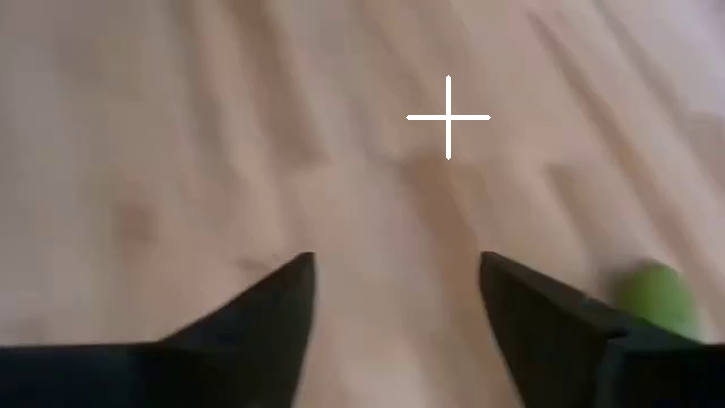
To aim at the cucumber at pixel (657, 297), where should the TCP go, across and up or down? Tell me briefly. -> Just 6.1 in to the right and 2.7 in down.
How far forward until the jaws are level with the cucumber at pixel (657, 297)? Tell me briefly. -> 3.2 in.
